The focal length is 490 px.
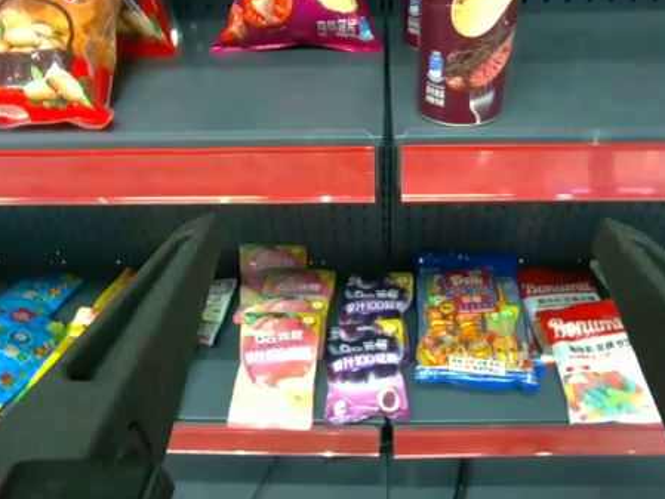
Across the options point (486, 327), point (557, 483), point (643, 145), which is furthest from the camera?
point (557, 483)

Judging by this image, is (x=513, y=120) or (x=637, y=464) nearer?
(x=513, y=120)

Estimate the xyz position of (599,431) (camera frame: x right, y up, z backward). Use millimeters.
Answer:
(342, -233, -577)

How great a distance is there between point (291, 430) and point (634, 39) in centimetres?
58.7

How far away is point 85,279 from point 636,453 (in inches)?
35.08

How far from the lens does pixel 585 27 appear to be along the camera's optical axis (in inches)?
19.11

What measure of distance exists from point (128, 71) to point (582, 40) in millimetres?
439

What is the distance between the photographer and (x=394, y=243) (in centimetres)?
78.5

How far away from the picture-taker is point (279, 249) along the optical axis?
2.649ft

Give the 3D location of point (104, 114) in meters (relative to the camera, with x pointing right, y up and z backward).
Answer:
(-0.169, 0.101, -0.376)

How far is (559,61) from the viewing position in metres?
0.41

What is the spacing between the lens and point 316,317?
0.70 meters

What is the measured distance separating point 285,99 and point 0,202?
0.755 ft

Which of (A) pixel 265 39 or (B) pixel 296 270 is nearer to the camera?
(A) pixel 265 39

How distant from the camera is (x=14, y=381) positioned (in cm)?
74.1

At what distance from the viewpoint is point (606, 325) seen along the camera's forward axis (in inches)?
24.84

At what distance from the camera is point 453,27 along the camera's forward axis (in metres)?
0.30

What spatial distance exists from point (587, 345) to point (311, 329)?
380 millimetres

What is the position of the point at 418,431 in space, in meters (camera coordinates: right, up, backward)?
(0.112, -0.233, -0.599)

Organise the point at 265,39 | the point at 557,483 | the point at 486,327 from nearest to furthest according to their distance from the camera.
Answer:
the point at 265,39, the point at 486,327, the point at 557,483

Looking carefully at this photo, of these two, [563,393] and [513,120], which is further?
[563,393]

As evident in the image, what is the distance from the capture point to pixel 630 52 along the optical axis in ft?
1.38

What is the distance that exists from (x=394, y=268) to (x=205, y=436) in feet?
1.27
